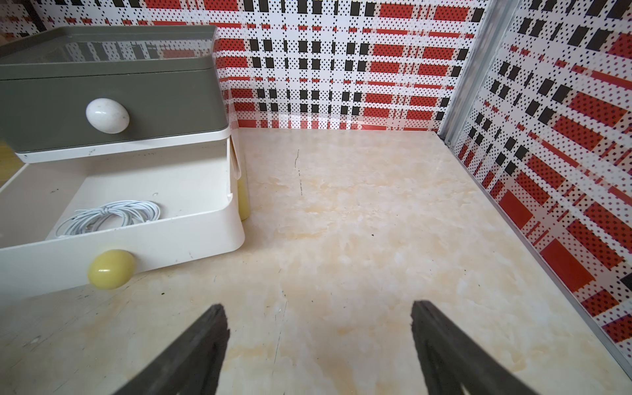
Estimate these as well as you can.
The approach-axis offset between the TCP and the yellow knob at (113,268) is 6.8 cm.
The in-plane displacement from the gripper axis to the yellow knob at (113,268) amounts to 16.3 cm to the left and 3.8 cm down.
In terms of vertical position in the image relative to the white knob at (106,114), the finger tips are further down.
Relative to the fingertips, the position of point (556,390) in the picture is lower.
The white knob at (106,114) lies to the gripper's left.
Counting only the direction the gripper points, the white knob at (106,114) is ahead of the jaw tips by 14.0 cm.
